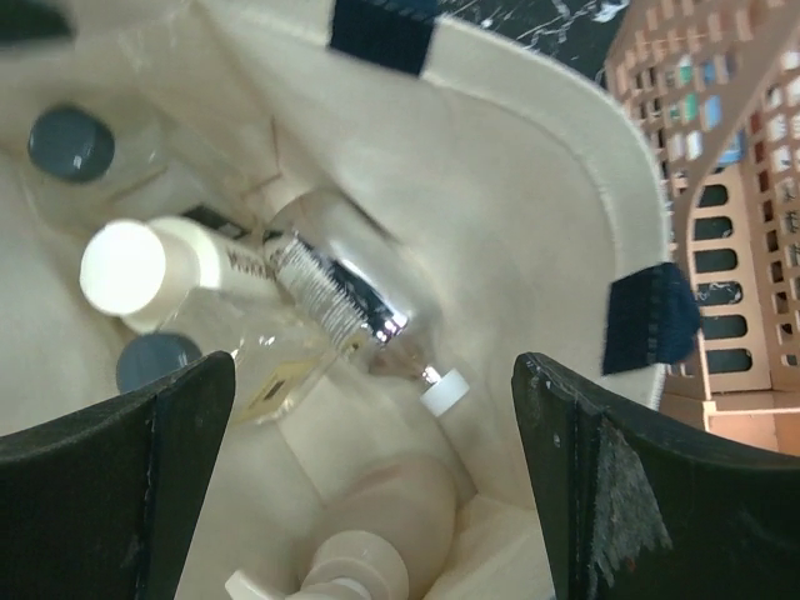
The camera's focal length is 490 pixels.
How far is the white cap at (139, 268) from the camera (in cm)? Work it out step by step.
True size: about 4.7 cm
Edge pixels: (113, 315), (160, 233)
Size in pixels = sqrt((160 - 113)^2 + (315 - 233)^2) = 95 px
Depth = focal length * true size / size in pixels = 490 * 4.7 / 95 = 24.2 cm
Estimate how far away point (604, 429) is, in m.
0.089
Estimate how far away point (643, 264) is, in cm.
17.3
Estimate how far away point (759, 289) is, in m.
0.337
